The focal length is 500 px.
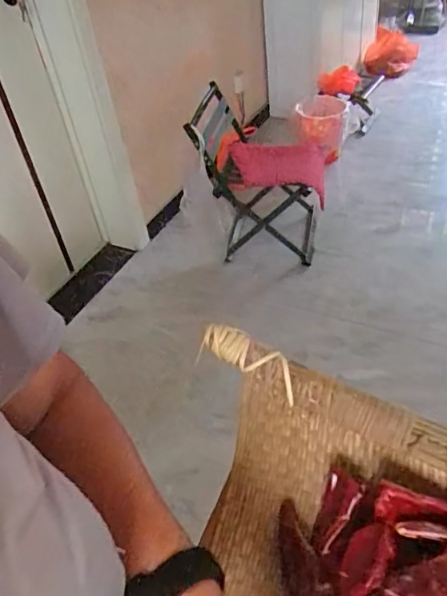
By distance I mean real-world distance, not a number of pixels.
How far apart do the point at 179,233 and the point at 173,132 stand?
0.366 metres

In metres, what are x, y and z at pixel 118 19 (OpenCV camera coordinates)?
(-0.329, -0.869, 1.508)

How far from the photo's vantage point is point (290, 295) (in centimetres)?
168.3

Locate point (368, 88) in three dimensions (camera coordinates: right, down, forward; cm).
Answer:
(65.7, -95.0, 216.3)

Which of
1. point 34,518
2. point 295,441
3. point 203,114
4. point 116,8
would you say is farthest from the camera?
point 203,114

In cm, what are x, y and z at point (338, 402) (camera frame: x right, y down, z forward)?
(11.5, 10.3, 50.8)

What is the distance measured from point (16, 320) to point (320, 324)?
4.517 ft

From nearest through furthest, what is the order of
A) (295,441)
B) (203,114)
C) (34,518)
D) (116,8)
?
(34,518) < (295,441) < (116,8) < (203,114)

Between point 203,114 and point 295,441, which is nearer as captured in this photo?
point 295,441

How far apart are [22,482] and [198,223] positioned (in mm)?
1598

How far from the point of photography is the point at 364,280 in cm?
175.4

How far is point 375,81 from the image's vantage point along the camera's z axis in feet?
7.090

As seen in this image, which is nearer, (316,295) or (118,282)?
(316,295)

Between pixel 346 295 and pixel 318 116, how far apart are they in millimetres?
860

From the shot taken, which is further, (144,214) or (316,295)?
(144,214)

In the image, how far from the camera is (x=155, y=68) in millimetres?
1585

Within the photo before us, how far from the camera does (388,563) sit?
16.25 inches

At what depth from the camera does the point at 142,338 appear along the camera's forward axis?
167.4 centimetres

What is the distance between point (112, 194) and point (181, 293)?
464 mm

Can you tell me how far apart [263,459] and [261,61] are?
2046 mm

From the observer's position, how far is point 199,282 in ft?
5.932

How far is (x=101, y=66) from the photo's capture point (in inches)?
62.62

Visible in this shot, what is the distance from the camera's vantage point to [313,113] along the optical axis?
210.2cm
